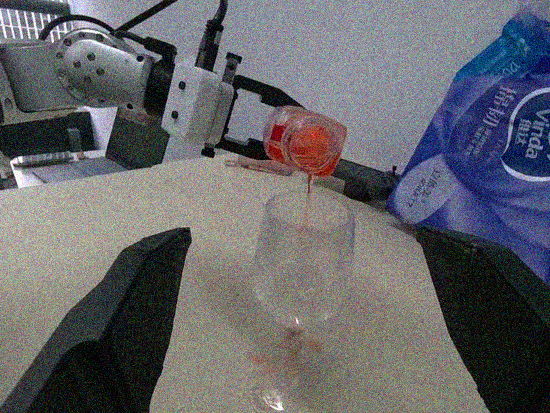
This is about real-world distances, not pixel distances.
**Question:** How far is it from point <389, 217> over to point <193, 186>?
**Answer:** 40.2cm

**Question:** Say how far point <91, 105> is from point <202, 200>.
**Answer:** 36.8cm

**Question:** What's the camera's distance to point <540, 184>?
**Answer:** 45.6cm

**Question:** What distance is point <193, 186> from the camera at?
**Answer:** 71.3cm

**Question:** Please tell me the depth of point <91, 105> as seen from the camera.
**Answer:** 29.0cm

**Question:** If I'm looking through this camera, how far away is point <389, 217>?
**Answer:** 65.4cm

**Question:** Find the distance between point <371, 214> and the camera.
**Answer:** 66.2cm

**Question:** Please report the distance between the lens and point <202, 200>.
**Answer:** 64.9cm

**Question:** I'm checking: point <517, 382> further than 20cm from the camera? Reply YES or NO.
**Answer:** NO

